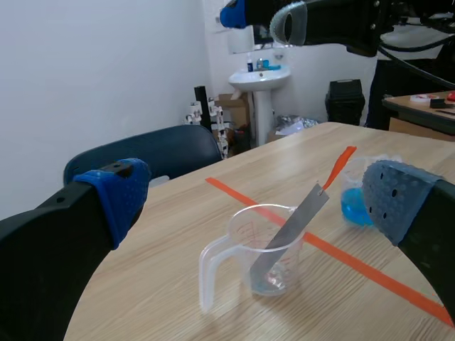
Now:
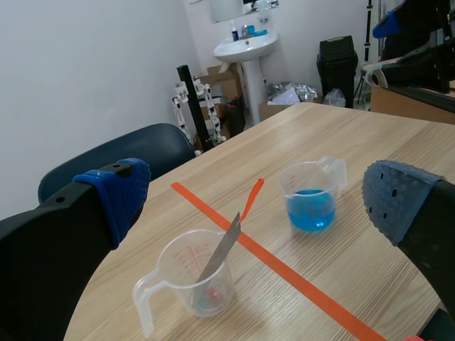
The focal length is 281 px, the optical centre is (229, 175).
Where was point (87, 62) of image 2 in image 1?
[112, 68]
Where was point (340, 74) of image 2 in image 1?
[348, 113]
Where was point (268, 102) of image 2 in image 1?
[276, 132]
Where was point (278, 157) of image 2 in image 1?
[315, 163]
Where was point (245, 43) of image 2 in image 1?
[259, 75]
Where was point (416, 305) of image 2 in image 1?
out of view
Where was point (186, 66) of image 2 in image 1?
[203, 87]
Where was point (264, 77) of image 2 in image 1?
[273, 108]
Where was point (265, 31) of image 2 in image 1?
[279, 66]
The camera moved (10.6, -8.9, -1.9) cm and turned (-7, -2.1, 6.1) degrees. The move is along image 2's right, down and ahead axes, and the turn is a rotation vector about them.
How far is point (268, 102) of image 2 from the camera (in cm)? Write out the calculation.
Same point in image 1: (276, 132)
Lens distortion: small
With the camera's turn undone = (276, 132) rotated by (7, 2.1, -6.1) degrees = (281, 90)
Shift in x = 281 - 268 = 13 px
Pixels from centre = 281 - 229 = 52 px
Depth = (focal length * move right - pixels from centre * move ahead) / shift = (281 * 10.6 - 52 * (-1.9)) / 13 = (2978.6 - (-98.8)) / 13 = 3077.4 / 13 = 236.7 cm
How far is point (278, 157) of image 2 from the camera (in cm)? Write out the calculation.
Same point in image 1: (315, 163)
Lens distortion: small
With the camera's turn undone = (315, 163) rotated by (7, 2.1, -6.1) degrees = (324, 118)
Shift in x = 324 - 278 = 46 px
Pixels from centre = 324 - 229 = 95 px
Depth = (focal length * move right - pixels from centre * move ahead) / shift = (281 * 10.6 - 95 * (-1.9)) / 46 = (2978.6 - (-180.5)) / 46 = 3159.1 / 46 = 68.7 cm
